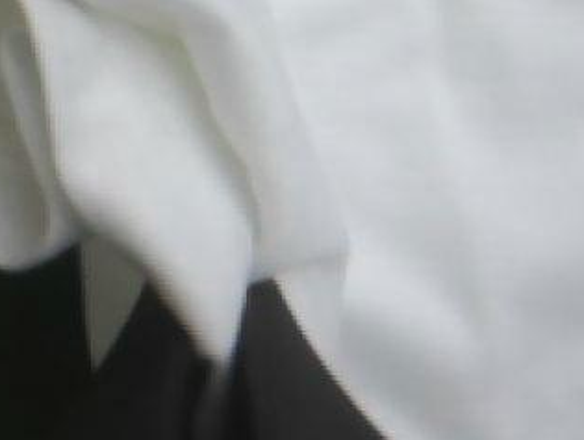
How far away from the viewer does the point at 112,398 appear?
0.289 ft

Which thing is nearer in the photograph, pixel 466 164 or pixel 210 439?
pixel 210 439

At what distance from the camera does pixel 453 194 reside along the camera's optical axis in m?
0.195

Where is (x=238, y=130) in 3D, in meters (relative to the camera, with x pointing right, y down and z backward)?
(-0.008, -0.013, -0.130)

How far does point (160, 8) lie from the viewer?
12.2cm

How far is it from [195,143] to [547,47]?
10.4 cm

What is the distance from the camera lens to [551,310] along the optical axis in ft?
0.653

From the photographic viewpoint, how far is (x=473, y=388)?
0.195 metres

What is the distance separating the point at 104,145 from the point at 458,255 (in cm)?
9.7

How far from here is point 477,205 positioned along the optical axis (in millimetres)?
196

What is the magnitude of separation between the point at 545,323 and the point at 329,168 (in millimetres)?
55

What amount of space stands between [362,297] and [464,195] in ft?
0.103

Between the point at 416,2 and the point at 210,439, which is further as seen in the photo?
the point at 416,2

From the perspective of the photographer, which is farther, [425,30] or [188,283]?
[425,30]

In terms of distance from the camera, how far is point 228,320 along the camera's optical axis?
4.15 inches

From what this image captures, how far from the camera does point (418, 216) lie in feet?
0.635

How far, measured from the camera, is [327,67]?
19.1cm

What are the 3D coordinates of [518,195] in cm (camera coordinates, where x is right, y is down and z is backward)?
(4.7, -0.5, -19.8)

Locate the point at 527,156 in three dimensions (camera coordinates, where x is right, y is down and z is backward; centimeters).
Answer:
(4.9, -1.4, -20.0)

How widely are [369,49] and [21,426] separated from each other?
0.103m

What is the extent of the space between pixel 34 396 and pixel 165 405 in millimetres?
103
